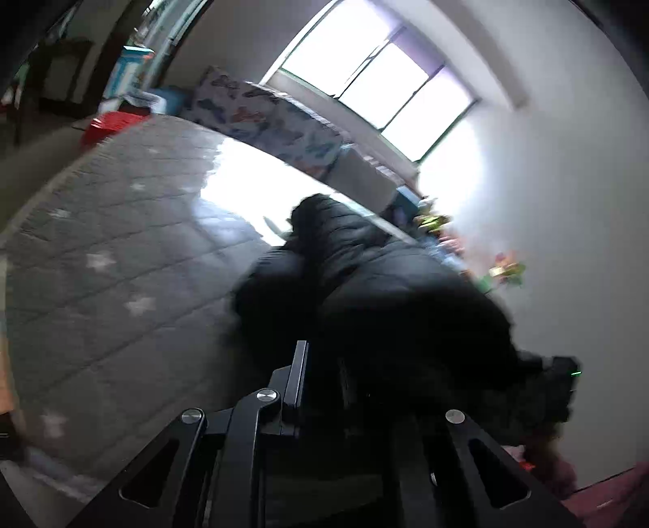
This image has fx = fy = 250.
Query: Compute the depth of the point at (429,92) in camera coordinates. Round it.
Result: 227cm
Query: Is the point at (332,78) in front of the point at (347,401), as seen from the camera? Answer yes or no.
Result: No
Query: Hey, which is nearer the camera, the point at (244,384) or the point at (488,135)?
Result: The point at (244,384)
